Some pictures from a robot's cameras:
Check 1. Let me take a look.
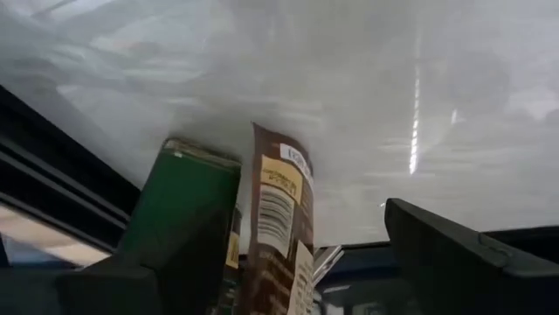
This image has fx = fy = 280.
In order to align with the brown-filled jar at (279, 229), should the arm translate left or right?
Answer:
left
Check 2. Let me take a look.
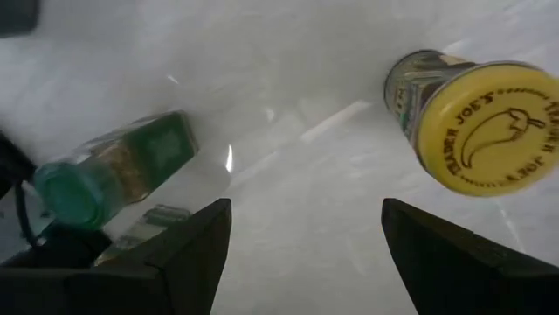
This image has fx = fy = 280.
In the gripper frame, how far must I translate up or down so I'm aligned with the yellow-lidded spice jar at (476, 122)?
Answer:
up: 0.034 metres
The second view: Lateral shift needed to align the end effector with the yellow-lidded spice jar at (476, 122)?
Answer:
right: 0.059 metres
